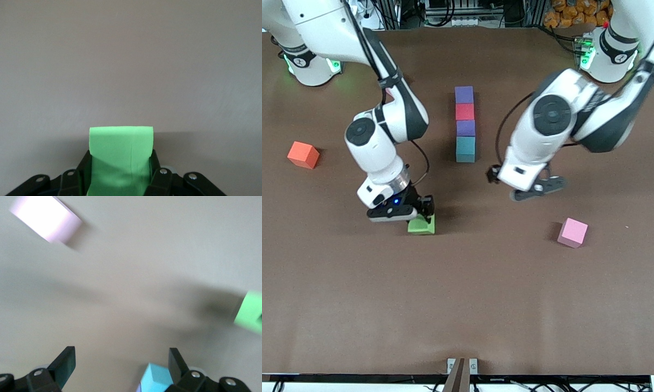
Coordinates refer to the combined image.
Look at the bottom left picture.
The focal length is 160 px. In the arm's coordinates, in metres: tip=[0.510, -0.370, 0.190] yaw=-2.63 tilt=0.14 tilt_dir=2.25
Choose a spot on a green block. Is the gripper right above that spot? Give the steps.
Green block: pixel (249, 311)
Where the gripper would land: (125, 304)
Gap right in the picture ~ 0.227 m
Gap up in the picture ~ 0.001 m
Picture right, in the arm's axes = (cos(yaw), sin(yaw)) = (cos(-2.63), sin(-2.63)) = (-0.872, -0.490)
Picture up, in the arm's axes = (-sin(yaw), cos(yaw)) = (0.490, -0.872)
Move = gap right * picture right + gap up * picture up = 0.227 * (-0.872, -0.490) + 0.001 * (0.490, -0.872) = (-0.197, -0.112) m
Target = tip + move = (0.510, -0.370) + (-0.197, -0.112) = (0.313, -0.482) m
Length of the move = sqrt((-0.197)**2 + (-0.112)**2) = 0.227 m
Lined up (within 0.02 m)? 0.227 >= 0.02, so no
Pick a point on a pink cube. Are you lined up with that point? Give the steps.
Pink cube: pixel (46, 218)
Where the gripper would land: (125, 304)
Gap right in the picture ~ -0.118 m
Gap up in the picture ~ 0.164 m
Picture right, in the arm's axes = (cos(yaw), sin(yaw)) = (cos(-2.63), sin(-2.63)) = (-0.872, -0.490)
Picture up, in the arm's axes = (-sin(yaw), cos(yaw)) = (0.490, -0.872)
Move = gap right * picture right + gap up * picture up = -0.118 * (-0.872, -0.490) + 0.164 * (0.490, -0.872) = (0.183, -0.085) m
Target = tip + move = (0.510, -0.370) + (0.183, -0.085) = (0.693, -0.455) m
Length of the move = sqrt(0.183**2 + (-0.085)**2) = 0.202 m
Lined up (within 0.02 m)? 0.202 >= 0.02, so no
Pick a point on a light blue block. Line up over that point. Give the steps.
Light blue block: pixel (157, 378)
Where the gripper would land: (125, 304)
Gap right in the picture ~ 0.066 m
Gap up in the picture ~ -0.158 m
Picture right, in the arm's axes = (cos(yaw), sin(yaw)) = (cos(-2.63), sin(-2.63)) = (-0.872, -0.490)
Picture up, in the arm's axes = (-sin(yaw), cos(yaw)) = (0.490, -0.872)
Move = gap right * picture right + gap up * picture up = 0.066 * (-0.872, -0.490) + (-0.158) * (0.490, -0.872) = (-0.135, 0.105) m
Target = tip + move = (0.510, -0.370) + (-0.135, 0.105) = (0.375, -0.265) m
Length of the move = sqrt((-0.135)**2 + 0.105**2) = 0.171 m
Already lined up (within 0.02 m)? 0.171 >= 0.02, so no
